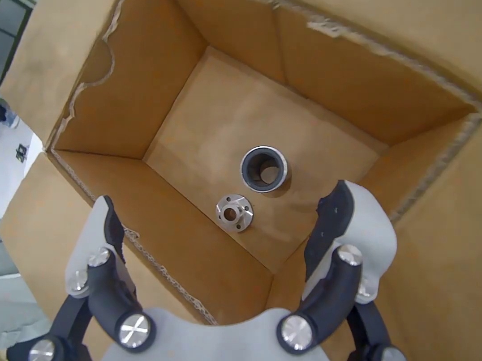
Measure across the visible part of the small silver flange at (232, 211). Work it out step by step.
True span: about 5.4 cm
Edges: (221, 199), (247, 226)
Span in pixels = sqrt((247 - 221)^2 + (226 - 199)^2) = 37 px
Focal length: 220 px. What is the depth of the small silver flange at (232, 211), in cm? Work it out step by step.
Distance from the camera = focal length * true span / span in pixels = 220 * 5.4 / 37 = 32.1 cm
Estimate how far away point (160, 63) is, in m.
0.27
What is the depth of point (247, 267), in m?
0.28
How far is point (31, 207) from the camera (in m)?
0.23
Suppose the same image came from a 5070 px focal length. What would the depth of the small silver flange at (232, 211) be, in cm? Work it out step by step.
Distance from the camera = focal length * true span / span in pixels = 5070 * 5.4 / 37 = 739.9 cm
